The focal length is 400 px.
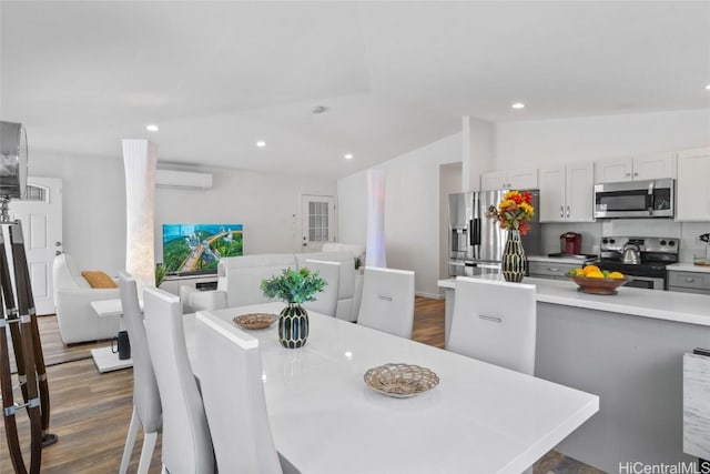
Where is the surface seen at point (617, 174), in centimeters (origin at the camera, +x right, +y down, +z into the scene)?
(272, -65, 418)

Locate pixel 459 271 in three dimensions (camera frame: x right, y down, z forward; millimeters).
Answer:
(1366, 448, 5242)

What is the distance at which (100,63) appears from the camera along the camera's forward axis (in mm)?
3070

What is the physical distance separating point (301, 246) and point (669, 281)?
6.21 meters

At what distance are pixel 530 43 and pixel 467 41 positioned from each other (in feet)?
1.45

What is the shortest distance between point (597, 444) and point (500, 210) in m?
1.37

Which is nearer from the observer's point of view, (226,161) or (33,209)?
(33,209)

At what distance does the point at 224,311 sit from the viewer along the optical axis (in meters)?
2.42

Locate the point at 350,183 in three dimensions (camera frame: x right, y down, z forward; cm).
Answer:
(-11, -115, 868)

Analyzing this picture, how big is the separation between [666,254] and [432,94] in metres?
2.89

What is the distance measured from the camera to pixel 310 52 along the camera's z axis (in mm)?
3506

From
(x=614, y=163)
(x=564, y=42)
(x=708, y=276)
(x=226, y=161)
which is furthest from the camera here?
(x=226, y=161)

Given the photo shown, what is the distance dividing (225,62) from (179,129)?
2.44m

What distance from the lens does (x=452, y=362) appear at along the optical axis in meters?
1.53

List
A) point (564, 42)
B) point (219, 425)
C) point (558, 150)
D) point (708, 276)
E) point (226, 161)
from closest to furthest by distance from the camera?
point (219, 425) → point (564, 42) → point (708, 276) → point (558, 150) → point (226, 161)

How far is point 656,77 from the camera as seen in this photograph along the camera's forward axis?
3.21 meters

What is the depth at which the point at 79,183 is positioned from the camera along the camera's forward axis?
596cm

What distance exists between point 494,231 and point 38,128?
5509 mm

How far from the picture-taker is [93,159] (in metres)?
6.07

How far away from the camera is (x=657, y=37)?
2.55 meters

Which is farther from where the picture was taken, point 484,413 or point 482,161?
point 482,161

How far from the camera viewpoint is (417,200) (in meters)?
7.33

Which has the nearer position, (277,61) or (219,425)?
(219,425)
